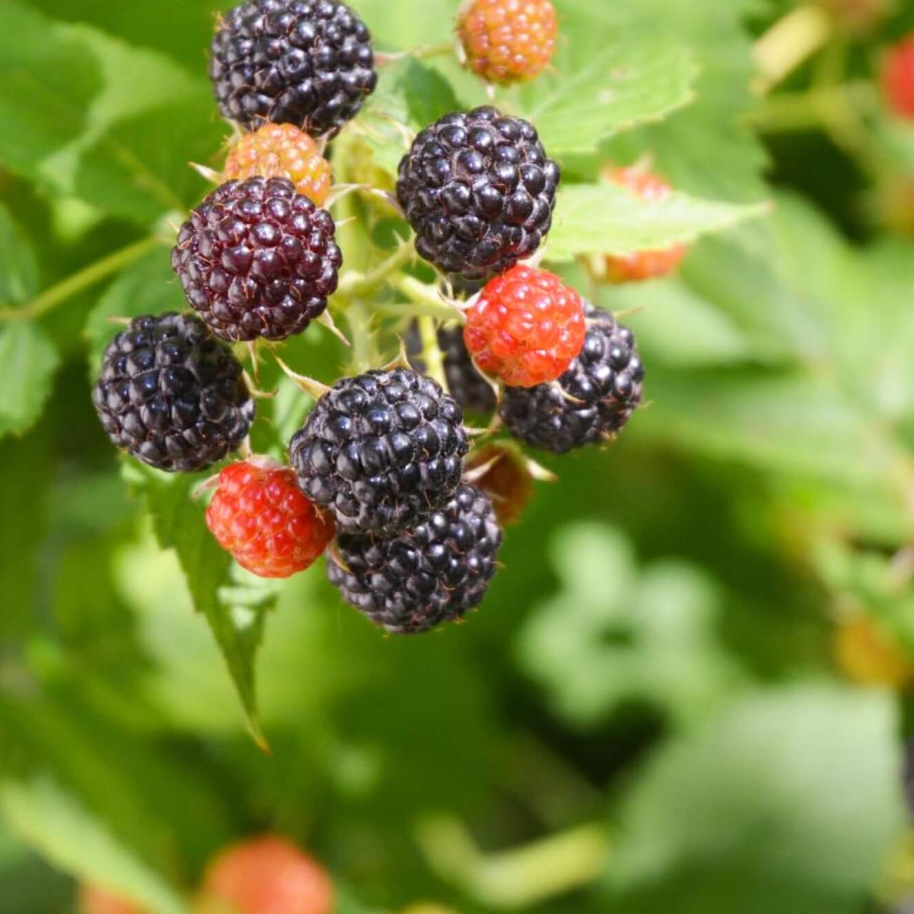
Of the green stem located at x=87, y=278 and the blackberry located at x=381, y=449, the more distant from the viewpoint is the green stem.
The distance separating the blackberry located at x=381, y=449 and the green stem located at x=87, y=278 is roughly forty-eight millimetres.
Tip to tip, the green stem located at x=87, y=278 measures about fourteen millimetres.
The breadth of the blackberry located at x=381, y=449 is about twelve millimetres.
